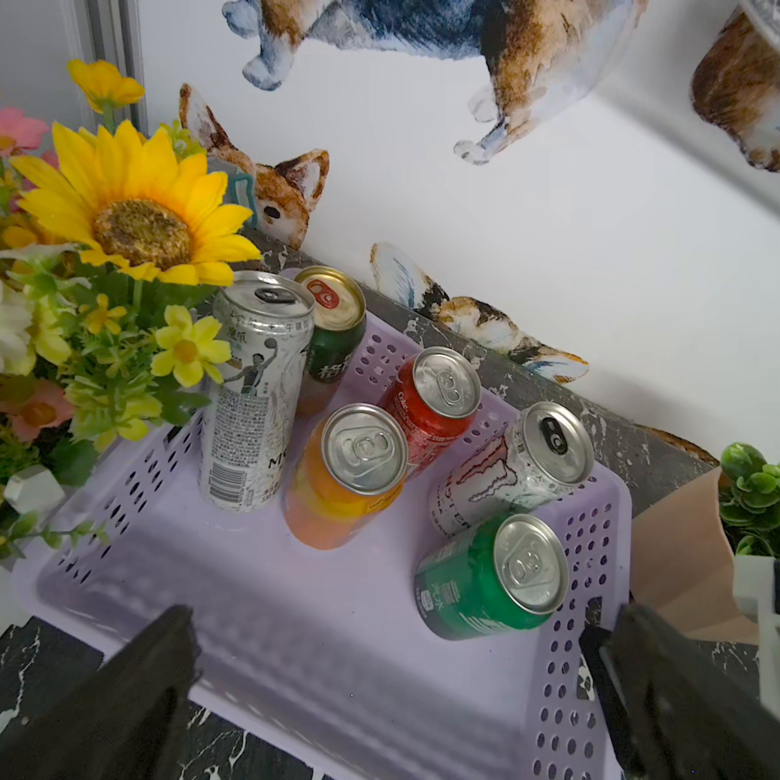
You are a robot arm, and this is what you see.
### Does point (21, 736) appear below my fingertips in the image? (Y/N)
Y

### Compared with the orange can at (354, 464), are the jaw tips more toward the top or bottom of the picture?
Bottom

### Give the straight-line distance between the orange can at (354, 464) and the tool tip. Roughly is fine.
7 inches

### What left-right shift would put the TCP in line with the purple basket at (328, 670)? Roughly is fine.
2 inches left

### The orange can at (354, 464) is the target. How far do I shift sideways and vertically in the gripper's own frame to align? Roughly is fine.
1 inch left, then 3 inches down

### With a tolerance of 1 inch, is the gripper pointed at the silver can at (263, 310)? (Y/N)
N

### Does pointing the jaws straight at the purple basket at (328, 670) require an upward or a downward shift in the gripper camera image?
Down

